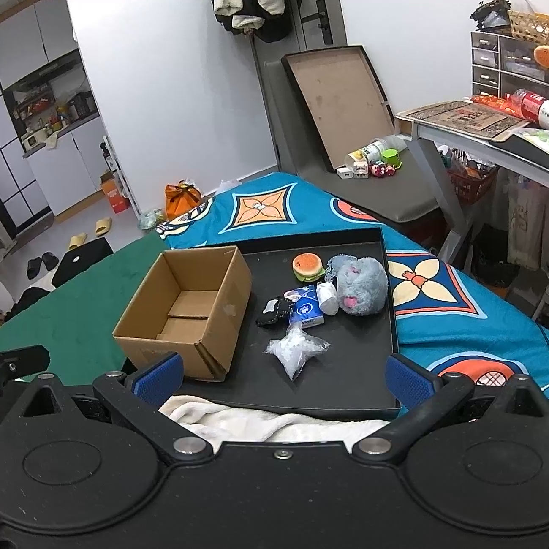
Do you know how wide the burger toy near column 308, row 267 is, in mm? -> 50 mm
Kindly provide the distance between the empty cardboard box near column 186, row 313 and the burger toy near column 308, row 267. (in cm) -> 22.9 cm
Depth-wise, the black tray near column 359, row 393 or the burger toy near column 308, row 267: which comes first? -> the black tray
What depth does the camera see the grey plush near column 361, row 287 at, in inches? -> 16.7 in
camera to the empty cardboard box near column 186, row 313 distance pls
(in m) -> 0.536 m
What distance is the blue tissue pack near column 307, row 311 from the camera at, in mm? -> 465 mm
